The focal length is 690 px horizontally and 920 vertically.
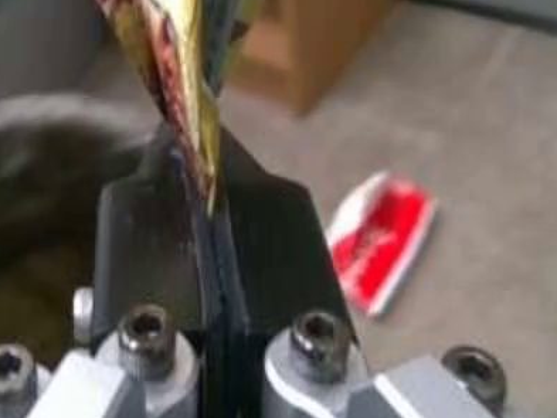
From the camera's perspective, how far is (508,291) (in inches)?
31.80

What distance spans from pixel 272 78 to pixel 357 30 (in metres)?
0.149

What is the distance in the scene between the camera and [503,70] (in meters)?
1.062

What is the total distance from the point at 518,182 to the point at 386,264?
8.43 inches

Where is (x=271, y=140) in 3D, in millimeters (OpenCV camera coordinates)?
(-14, -74, 1022)

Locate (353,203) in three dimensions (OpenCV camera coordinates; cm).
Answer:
(8.2, -0.5, 84.0)

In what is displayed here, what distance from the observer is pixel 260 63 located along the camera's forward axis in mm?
1067

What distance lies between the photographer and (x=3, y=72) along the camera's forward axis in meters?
1.006

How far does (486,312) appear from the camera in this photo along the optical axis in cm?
79.0

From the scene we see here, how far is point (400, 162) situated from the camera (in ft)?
3.146

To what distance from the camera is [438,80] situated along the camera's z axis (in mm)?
1064

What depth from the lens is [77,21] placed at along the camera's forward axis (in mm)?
1122

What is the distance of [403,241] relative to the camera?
0.822 metres

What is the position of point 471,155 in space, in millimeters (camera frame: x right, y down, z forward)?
(238, -53, 953)
